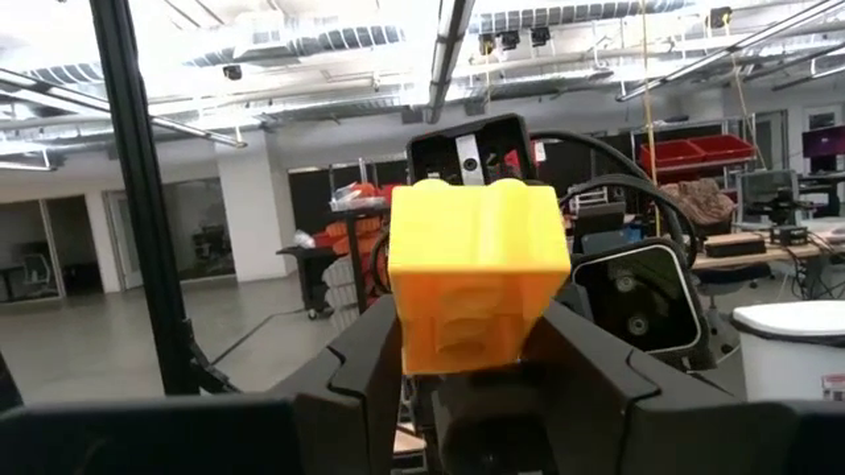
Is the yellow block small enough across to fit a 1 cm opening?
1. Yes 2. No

2

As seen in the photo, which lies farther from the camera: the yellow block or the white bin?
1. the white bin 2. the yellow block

1

